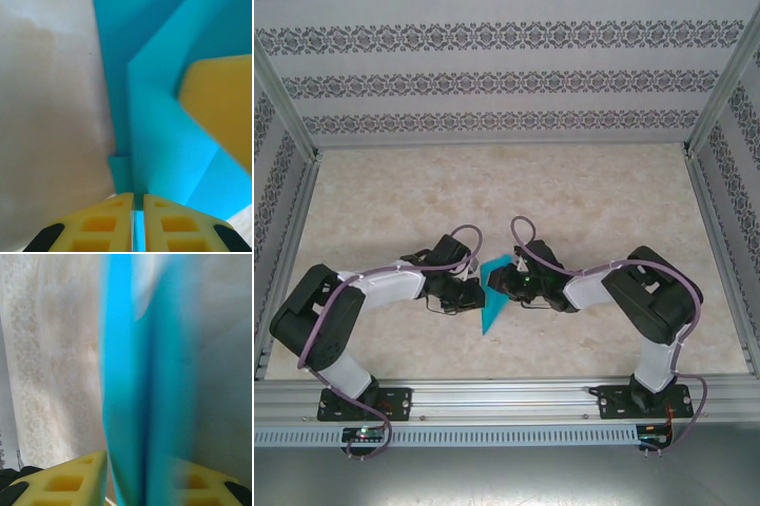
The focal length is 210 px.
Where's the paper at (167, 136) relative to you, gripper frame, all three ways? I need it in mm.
The move is 11 mm to the right, 32 mm up and 4 mm forward.
